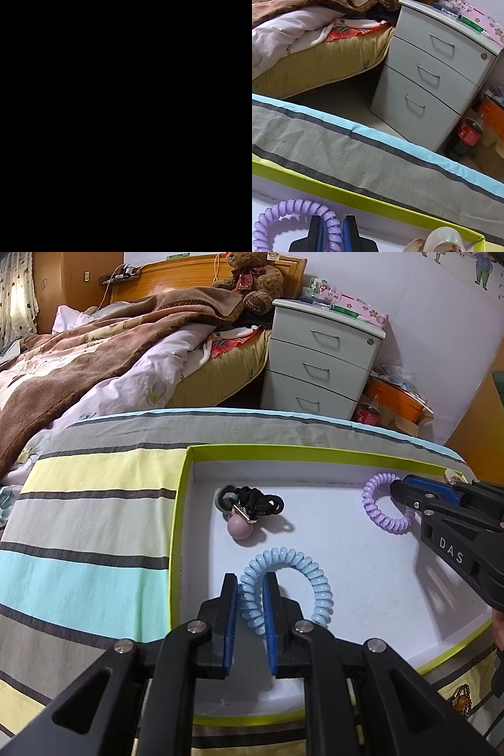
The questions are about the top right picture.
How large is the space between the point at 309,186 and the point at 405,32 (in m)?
0.792

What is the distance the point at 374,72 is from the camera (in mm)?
988

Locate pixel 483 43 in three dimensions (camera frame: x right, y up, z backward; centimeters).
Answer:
(36.5, 29.0, -61.7)

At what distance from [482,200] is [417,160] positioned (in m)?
0.081

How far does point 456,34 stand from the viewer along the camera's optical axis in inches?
26.14

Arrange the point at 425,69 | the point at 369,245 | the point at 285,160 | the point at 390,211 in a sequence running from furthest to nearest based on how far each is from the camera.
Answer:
the point at 425,69
the point at 285,160
the point at 390,211
the point at 369,245

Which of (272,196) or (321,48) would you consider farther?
(321,48)

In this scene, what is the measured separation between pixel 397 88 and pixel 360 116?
8.92 inches

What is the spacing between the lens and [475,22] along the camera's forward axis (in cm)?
83.0

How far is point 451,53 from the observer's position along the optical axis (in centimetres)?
70.5

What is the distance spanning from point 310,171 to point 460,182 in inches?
5.53

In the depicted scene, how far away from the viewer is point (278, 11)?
1.677ft

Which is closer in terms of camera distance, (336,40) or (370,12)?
(336,40)

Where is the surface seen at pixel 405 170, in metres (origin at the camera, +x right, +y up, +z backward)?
(0.024, -0.037, -0.179)

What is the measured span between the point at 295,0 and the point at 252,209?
26.86 inches

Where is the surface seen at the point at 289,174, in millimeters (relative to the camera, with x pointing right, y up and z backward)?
(-49, -26, -107)

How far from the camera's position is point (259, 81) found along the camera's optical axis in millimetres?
488

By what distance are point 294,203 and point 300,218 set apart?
0.040 ft

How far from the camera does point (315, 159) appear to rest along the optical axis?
0.158 metres

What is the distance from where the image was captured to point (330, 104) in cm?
98.4

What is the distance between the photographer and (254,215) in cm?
10.8

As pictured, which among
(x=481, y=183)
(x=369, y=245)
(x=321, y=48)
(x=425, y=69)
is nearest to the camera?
(x=369, y=245)

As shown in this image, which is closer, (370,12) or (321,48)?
(321,48)
